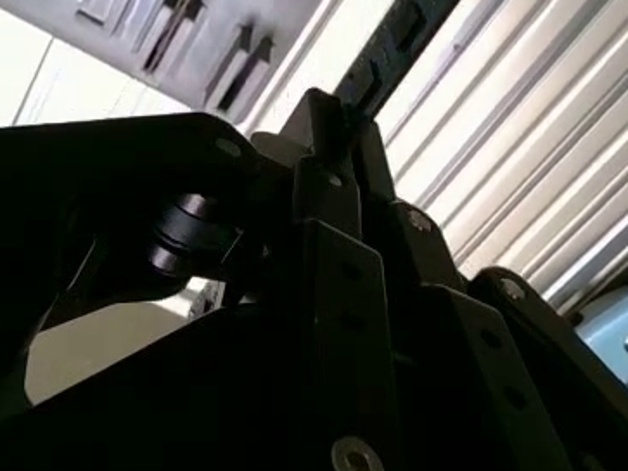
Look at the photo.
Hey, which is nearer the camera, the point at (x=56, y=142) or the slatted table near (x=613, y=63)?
The point at (x=56, y=142).
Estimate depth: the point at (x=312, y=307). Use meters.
0.082 meters.
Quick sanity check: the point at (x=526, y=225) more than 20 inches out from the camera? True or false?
False.
